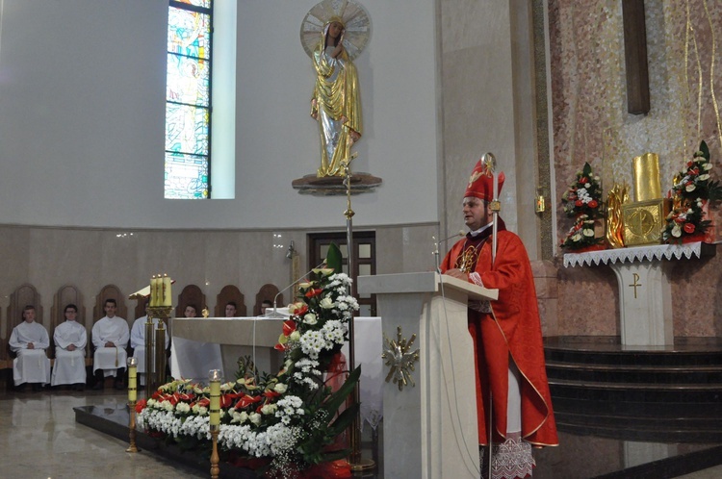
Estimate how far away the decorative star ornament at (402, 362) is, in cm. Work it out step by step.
Edges: (401, 327), (394, 385)
Physical span ≈ 28.4 cm
Span in the image = √((401 − 394)² + (385 − 327)²) = 58 px
Focal length ≈ 730 px
Depth = focal length × physical span ÷ span in the image = 730 × 28.4 ÷ 58 = 357.4 cm
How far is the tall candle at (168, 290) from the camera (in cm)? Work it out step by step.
Edges: (167, 275), (167, 306)
Physical span ≈ 27.6 cm
Span in the image = 306 − 275 = 31 px
Depth = focal length × physical span ÷ span in the image = 730 × 27.6 ÷ 31 = 649.9 cm
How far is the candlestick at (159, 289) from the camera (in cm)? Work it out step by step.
Edges: (159, 274), (159, 306)
Physical span ≈ 28.2 cm
Span in the image = 306 − 274 = 32 px
Depth = focal length × physical span ÷ span in the image = 730 × 28.2 ÷ 32 = 643.3 cm
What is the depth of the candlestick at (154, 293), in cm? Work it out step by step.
Edges: (154, 275), (153, 307)
Physical span ≈ 28.0 cm
Span in the image = √((154 − 153)² + (307 − 275)²) = 32 px
Depth = focal length × physical span ÷ span in the image = 730 × 28.0 ÷ 32 = 638.8 cm
